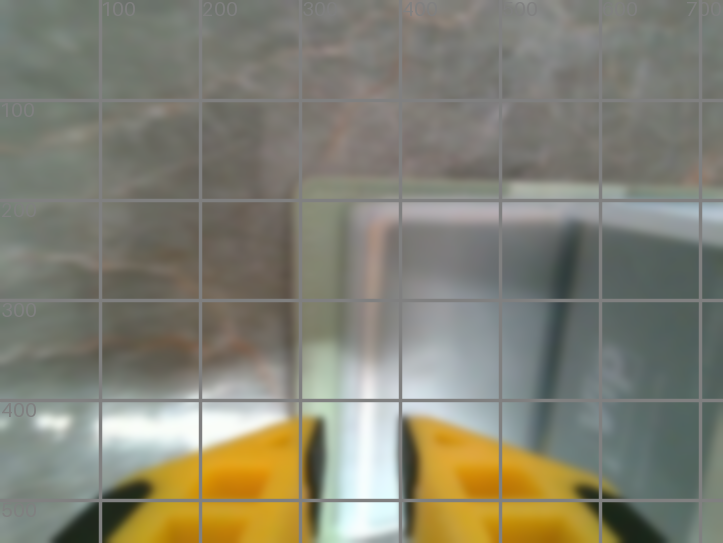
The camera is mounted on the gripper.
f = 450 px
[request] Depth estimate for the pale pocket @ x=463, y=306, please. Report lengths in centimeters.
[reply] 12.6
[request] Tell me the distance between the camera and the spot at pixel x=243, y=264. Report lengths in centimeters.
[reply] 10.4
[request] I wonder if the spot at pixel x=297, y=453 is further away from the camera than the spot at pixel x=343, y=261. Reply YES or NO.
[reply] NO
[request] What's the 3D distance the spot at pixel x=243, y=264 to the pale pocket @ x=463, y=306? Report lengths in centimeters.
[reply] 6.2
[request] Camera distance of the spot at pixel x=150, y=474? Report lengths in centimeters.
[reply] 6.6
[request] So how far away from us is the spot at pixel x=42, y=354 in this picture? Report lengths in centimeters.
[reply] 9.5
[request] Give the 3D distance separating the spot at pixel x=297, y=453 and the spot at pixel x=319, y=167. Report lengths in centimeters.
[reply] 6.3
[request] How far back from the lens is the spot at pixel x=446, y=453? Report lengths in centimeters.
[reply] 7.3
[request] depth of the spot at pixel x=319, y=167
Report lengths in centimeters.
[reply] 10.5
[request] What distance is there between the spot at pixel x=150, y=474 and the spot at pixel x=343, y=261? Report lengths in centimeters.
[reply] 6.3
